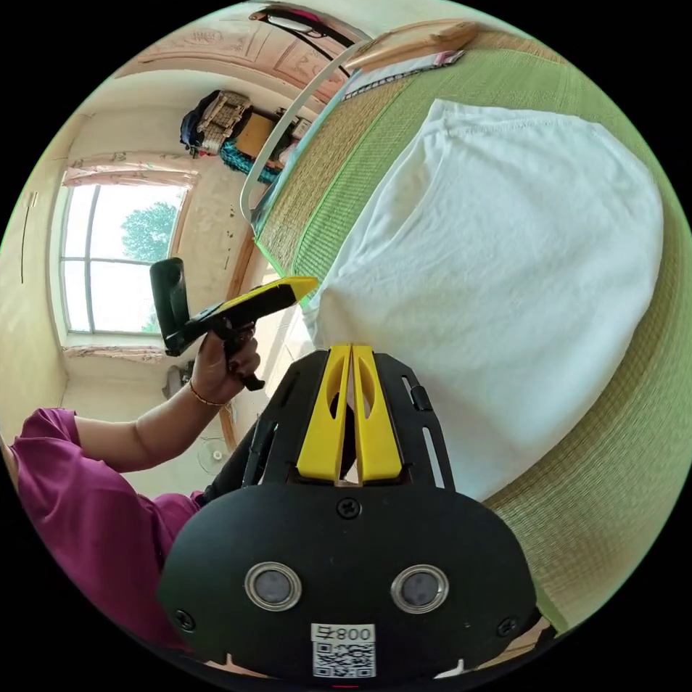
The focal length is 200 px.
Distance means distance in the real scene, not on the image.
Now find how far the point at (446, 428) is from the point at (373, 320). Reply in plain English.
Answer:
11.3 cm or so.
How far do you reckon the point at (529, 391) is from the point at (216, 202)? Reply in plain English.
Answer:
Approximately 275.2 cm.
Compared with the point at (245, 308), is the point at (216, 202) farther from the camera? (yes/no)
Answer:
Yes
